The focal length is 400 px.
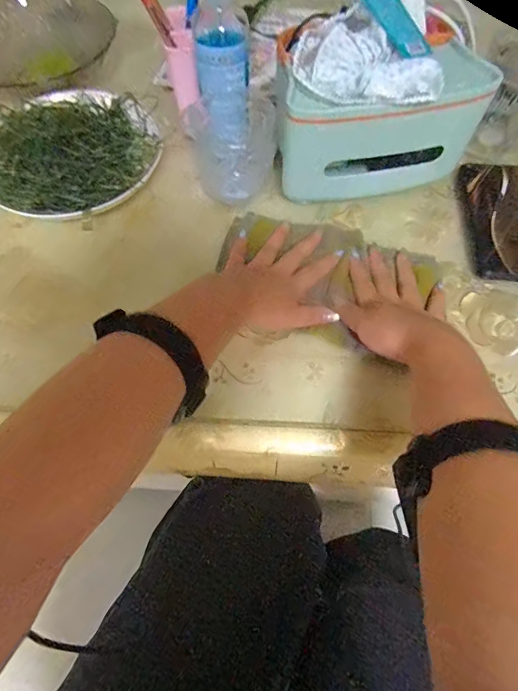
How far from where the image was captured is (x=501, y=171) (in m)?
0.465

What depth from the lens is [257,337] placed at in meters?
0.381

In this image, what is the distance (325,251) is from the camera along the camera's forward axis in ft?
1.345

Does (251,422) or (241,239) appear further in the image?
(241,239)

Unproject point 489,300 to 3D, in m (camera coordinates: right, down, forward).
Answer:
(0.230, -0.045, 0.407)

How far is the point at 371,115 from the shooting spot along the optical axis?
0.353m

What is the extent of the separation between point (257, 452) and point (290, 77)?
0.336m

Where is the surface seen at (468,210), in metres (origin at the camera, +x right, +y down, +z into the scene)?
(0.229, -0.148, 0.444)

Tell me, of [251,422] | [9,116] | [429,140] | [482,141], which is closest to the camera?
[251,422]

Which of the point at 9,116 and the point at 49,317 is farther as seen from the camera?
the point at 9,116

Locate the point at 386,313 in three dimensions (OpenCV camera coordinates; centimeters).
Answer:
(11.3, -2.8, 35.9)

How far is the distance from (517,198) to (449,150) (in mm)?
105

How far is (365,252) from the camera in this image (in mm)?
412

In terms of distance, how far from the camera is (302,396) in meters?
0.363

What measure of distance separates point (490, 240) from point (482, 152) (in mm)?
142

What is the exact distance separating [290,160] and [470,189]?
21.2 centimetres

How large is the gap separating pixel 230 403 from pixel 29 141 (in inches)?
14.06

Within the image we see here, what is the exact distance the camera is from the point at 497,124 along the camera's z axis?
0.473m

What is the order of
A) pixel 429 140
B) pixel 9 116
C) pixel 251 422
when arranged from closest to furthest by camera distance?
pixel 251 422, pixel 429 140, pixel 9 116

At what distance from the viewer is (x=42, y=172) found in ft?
1.384

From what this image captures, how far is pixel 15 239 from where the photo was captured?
1.423 ft

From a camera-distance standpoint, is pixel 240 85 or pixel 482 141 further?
pixel 482 141

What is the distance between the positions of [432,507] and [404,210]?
340 mm
